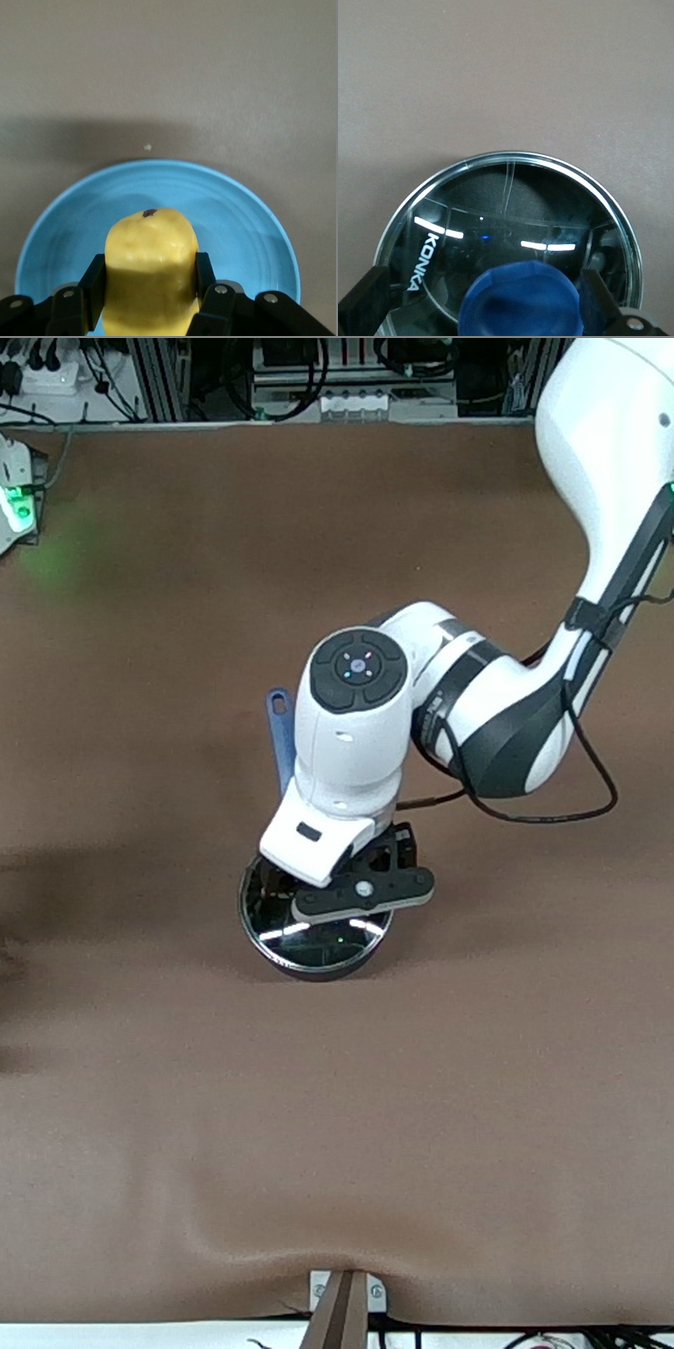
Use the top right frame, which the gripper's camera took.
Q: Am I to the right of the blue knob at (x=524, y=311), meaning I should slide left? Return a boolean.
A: False
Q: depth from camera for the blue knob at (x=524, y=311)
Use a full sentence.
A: In camera coordinates, the blue knob at (x=524, y=311) has a depth of 0.156 m.
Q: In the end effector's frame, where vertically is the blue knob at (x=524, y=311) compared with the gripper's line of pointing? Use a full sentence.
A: According to the wrist camera, the blue knob at (x=524, y=311) sits relative to the claw's center line at 0.008 m down.
